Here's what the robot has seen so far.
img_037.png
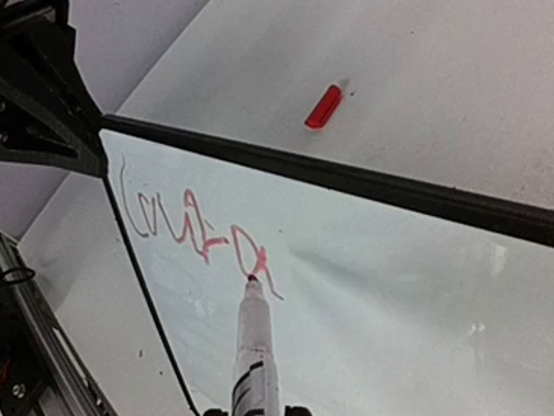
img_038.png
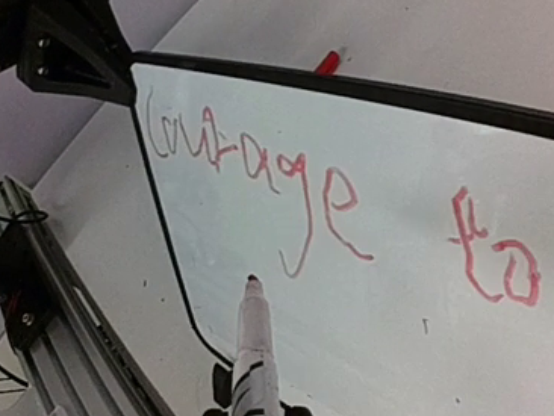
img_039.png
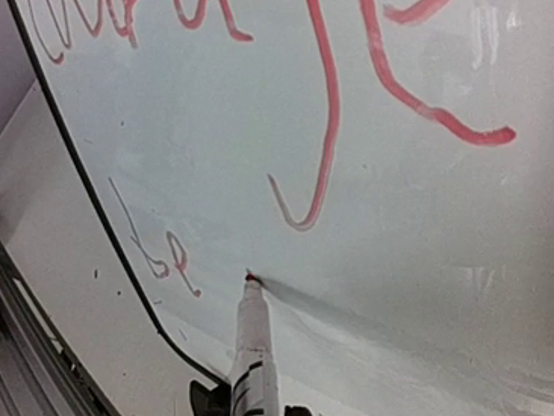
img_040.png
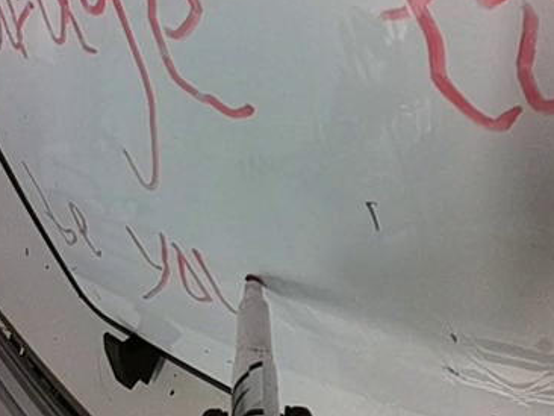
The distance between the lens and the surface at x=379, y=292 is 121 mm.
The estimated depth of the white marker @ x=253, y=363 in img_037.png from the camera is 112 mm.
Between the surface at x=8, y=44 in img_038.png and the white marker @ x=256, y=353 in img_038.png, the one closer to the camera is the white marker @ x=256, y=353 in img_038.png.
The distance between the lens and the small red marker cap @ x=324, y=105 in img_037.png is 440 mm.
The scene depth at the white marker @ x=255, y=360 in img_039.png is 111 mm.
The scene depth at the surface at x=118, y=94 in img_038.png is 274 mm.
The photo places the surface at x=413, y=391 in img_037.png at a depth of 146 mm.
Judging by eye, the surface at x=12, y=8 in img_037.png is 234 mm from the camera.
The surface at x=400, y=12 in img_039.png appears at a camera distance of 68 mm.
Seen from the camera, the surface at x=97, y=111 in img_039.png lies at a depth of 154 mm.
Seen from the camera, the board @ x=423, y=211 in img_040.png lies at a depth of 97 mm.
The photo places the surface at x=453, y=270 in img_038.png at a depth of 160 mm.
